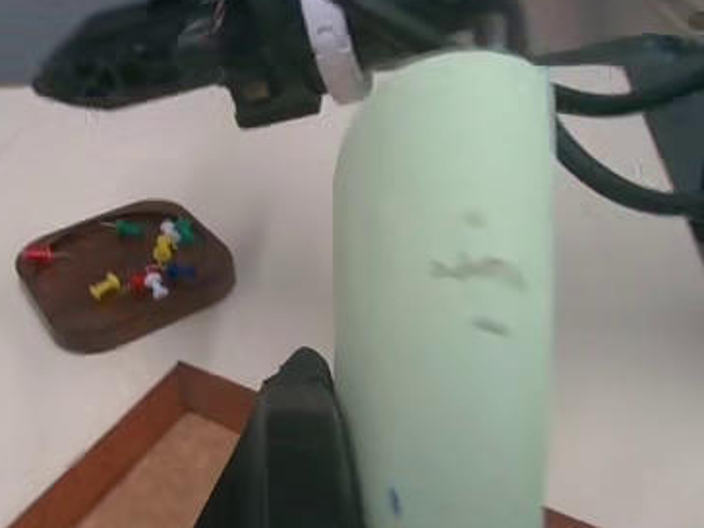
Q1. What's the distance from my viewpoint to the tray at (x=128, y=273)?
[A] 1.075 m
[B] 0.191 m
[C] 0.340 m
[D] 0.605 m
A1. C

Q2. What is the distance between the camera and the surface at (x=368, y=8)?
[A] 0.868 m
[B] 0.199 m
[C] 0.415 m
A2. B

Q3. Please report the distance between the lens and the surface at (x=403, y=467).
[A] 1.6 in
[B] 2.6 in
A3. B

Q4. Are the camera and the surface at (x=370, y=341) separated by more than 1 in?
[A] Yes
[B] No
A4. A

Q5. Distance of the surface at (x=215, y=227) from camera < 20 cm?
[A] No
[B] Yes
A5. A

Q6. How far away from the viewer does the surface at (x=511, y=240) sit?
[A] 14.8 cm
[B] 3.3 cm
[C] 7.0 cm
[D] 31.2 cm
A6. C

